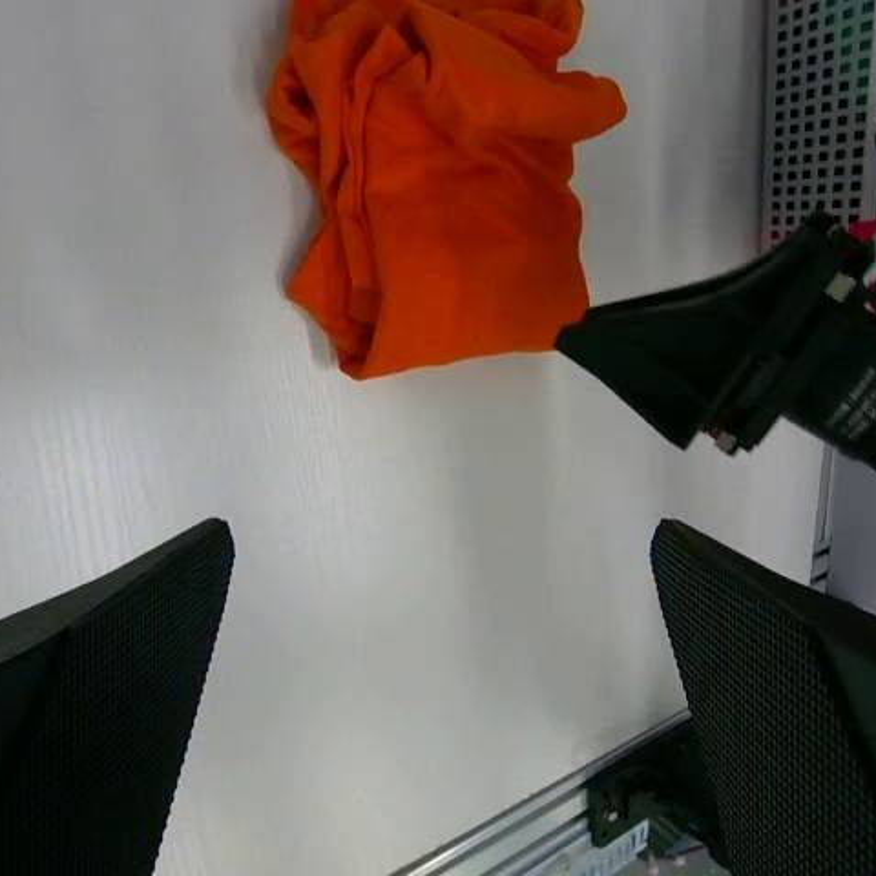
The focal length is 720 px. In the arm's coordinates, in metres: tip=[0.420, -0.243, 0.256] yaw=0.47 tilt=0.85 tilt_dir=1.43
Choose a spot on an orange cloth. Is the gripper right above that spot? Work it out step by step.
Orange cloth: pixel (431, 123)
Spot straight below the gripper: (173, 390)
Offset right in the picture ≈ 0.116 m
Offset up in the picture ≈ 0.125 m
Picture right, in the arm's axes = (cos(yaw), sin(yaw)) = (cos(0.47), sin(0.47)) = (0.892, 0.453)
Picture up, in the arm's axes = (-sin(yaw), cos(yaw)) = (-0.453, 0.892)
Move = offset right × picture right + offset up × picture up = 0.116 × (0.892, 0.453) + 0.125 × (-0.453, 0.892) = (0.047, 0.164) m
Target = tip + move = (0.420, -0.243) + (0.047, 0.164) = (0.467, -0.079) m
Length of the move = √(0.047² + 0.164²) = 0.171 m
Lined up (within 0.02 m)? 0.171 ≥ 0.02, so no
